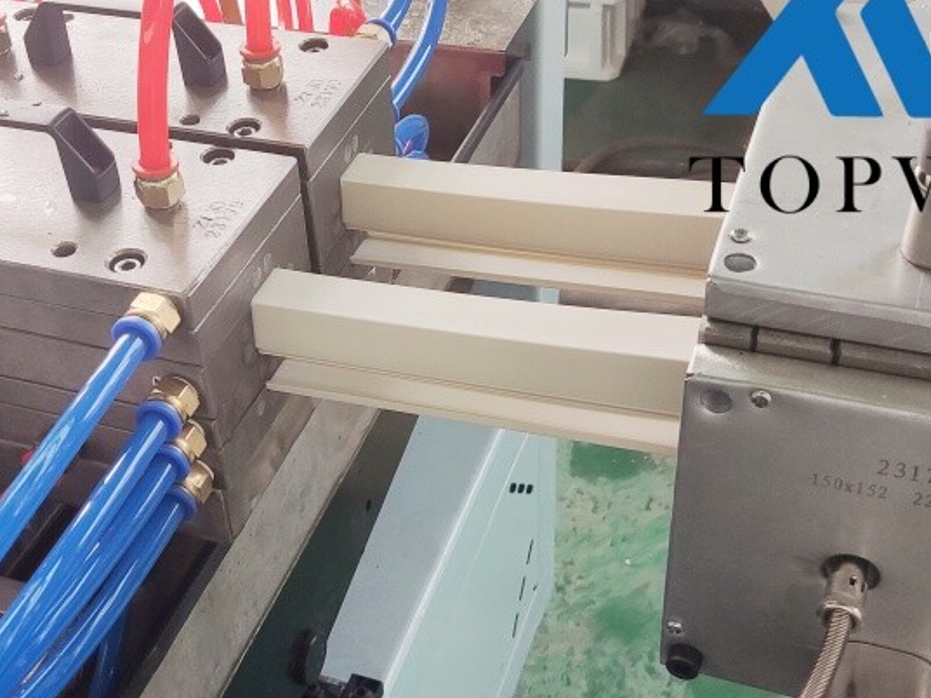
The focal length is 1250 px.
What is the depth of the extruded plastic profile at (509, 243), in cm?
62.3
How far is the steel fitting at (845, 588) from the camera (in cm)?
42.7
